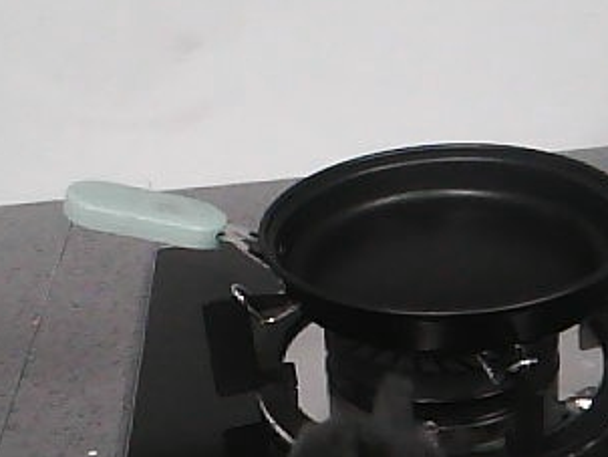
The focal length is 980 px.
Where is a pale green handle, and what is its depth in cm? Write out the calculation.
Pixel: (107, 206)
Endpoints: (65, 198), (223, 229)
Apparent size = √((223 - 65)² + (229 - 198)²) = 161 px
Real size ≈ 6.3 cm
Depth = focal length × real size / apparent size = 980 × 6.3 / 161 = 38.3 cm
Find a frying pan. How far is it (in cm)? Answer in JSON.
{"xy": [429, 246], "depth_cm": 46.7}
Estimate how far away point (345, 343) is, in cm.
43.7
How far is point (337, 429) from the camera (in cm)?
11.9
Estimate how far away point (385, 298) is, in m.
0.425
